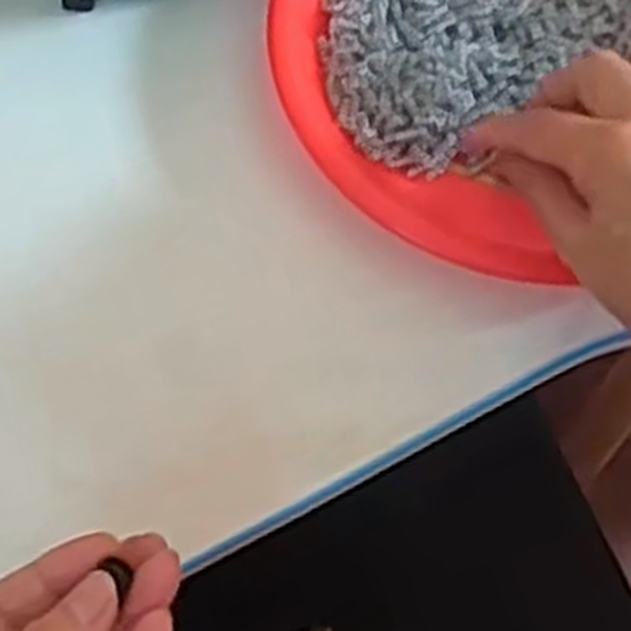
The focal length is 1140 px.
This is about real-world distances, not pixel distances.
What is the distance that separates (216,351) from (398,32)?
17.0 centimetres

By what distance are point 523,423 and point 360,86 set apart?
207 millimetres

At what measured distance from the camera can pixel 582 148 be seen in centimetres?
41.9

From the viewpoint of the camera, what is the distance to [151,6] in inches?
20.54

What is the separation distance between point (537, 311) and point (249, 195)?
12.8 centimetres

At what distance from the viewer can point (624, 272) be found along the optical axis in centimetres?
40.9

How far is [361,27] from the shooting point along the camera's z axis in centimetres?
51.7

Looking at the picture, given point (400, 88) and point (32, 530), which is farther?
point (400, 88)

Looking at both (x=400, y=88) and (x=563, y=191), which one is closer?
(x=563, y=191)

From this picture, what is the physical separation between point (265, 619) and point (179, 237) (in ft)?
0.674

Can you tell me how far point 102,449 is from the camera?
0.439 meters

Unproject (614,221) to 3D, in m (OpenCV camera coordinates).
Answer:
(0.104, -0.033, 0.410)

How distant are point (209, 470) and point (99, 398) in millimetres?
52

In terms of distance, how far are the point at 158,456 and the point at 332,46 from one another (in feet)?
0.668

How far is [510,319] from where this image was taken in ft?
1.538

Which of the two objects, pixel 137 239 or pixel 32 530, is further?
pixel 137 239

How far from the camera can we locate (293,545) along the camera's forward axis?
1.881 ft

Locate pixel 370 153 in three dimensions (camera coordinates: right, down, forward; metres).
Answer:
(0.024, -0.071, 0.499)

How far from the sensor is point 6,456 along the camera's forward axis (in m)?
0.438

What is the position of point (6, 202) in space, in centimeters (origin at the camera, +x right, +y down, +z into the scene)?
(-13.3, -4.8, 48.0)

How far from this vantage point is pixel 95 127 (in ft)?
1.632
